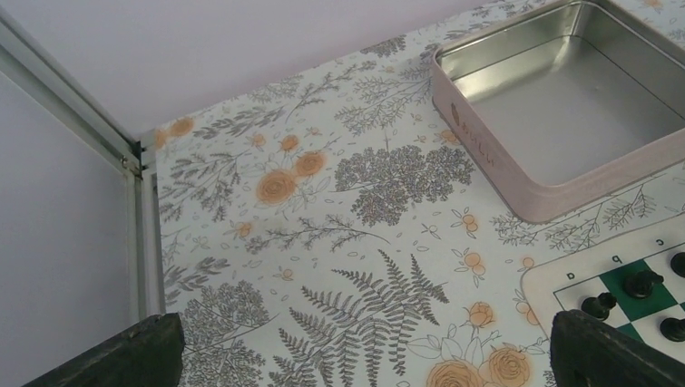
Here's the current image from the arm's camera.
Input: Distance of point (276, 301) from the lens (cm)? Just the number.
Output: 32.9
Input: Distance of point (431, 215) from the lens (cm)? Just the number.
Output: 34.2
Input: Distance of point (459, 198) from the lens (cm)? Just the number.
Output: 34.5
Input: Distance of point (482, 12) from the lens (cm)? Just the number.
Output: 47.3
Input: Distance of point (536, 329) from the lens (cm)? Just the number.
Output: 27.8
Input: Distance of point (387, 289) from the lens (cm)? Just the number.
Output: 31.5
